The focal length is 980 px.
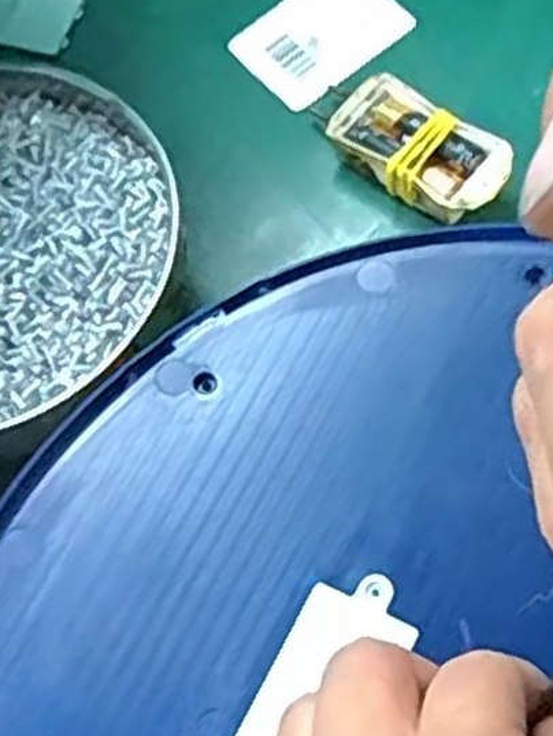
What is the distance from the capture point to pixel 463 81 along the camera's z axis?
1.447 ft

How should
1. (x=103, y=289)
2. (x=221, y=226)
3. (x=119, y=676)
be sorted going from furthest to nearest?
1. (x=221, y=226)
2. (x=103, y=289)
3. (x=119, y=676)

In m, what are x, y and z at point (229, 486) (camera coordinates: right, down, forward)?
(-0.014, 0.036, 0.295)

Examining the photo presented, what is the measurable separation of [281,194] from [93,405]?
0.14m

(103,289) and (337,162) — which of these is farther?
(337,162)

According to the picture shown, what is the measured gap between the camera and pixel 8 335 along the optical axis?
342 mm

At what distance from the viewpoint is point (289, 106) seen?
43.1cm

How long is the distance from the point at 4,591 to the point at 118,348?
9.1 cm

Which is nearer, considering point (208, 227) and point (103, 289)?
point (103, 289)

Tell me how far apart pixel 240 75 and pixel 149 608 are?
0.828 ft

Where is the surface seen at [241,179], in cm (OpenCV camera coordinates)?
(-1.4, -7.7, 42.5)

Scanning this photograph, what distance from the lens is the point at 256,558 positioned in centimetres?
28.5

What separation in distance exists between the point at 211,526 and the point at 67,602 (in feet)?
0.15

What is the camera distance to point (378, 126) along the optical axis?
0.41 m

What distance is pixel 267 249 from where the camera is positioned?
1.348 ft

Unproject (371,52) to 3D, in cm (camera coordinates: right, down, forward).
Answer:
(4.2, -13.4, 43.8)

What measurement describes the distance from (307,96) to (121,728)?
0.28 m

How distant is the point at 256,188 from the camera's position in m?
0.42

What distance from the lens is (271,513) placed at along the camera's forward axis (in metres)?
0.29

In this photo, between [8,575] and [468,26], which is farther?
[468,26]

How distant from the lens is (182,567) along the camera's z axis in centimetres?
28.7

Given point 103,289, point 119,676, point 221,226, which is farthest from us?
point 221,226

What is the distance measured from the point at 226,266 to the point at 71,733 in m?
0.20
